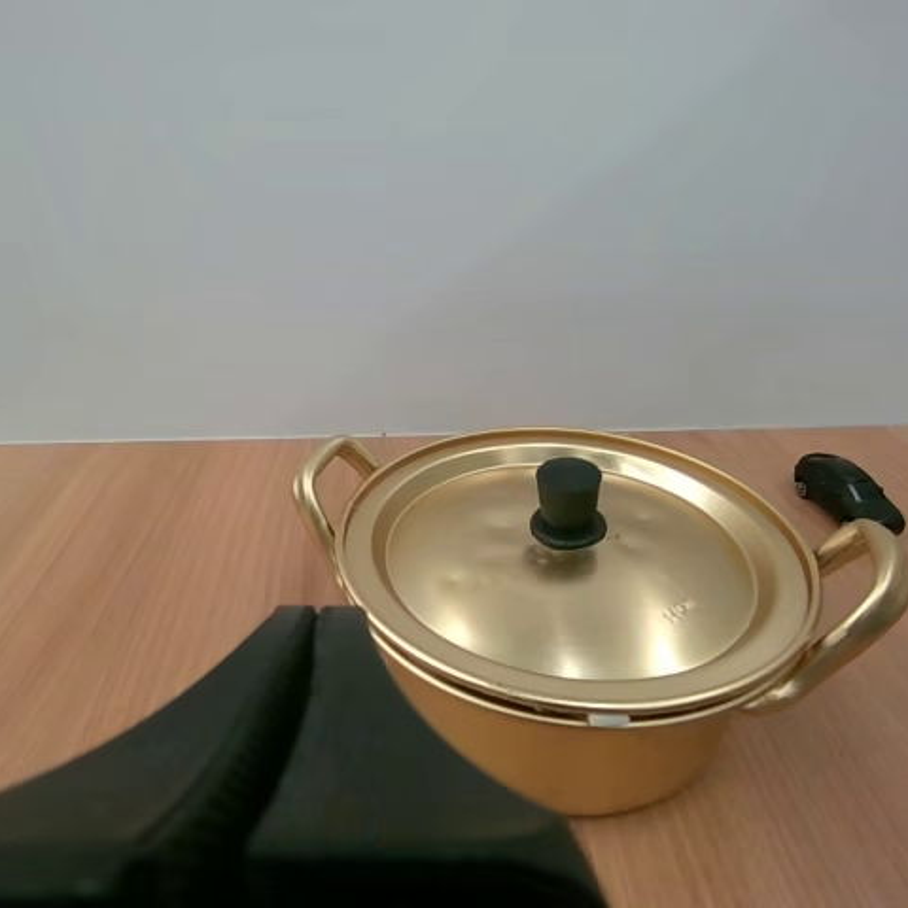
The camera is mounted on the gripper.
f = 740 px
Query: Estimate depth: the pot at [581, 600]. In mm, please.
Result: 240
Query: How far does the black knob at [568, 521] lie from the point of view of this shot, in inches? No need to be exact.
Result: 10
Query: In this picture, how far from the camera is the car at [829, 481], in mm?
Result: 404
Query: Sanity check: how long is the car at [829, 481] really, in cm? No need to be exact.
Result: 6
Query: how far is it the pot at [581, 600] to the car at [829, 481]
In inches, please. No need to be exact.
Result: 10
